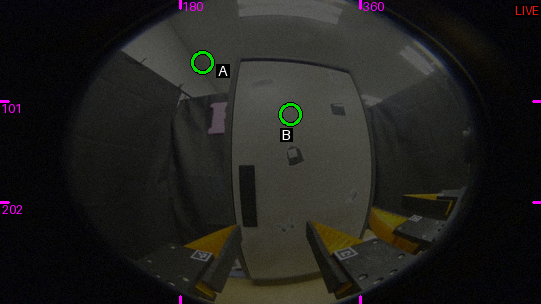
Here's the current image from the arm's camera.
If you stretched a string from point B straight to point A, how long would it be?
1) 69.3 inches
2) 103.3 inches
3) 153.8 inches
2
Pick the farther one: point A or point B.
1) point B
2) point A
2
